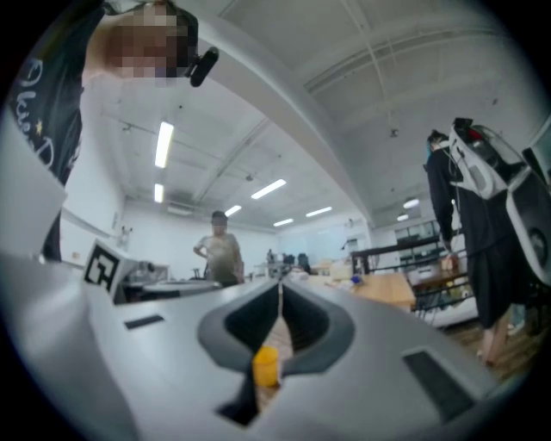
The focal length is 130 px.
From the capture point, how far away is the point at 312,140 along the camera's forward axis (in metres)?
1.23

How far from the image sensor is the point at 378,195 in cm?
504.8

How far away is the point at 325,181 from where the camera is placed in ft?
15.32

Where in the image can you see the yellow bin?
(265, 366)

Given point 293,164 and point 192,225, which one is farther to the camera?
point 192,225

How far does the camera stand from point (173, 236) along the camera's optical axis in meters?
4.25

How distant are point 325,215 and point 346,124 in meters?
4.79

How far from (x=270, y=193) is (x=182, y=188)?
3.36 meters

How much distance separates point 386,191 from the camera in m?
4.73

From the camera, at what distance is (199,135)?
2.23 m

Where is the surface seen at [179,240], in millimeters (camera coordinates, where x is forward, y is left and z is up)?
(4372, 4043, -1000)

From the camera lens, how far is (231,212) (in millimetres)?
4745

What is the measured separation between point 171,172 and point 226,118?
2.54m

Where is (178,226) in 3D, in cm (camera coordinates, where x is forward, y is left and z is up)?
(451.2, 418.5, -45.7)

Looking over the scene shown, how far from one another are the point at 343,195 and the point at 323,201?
105.3 cm

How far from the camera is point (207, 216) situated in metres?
5.24

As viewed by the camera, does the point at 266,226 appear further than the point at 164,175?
Yes
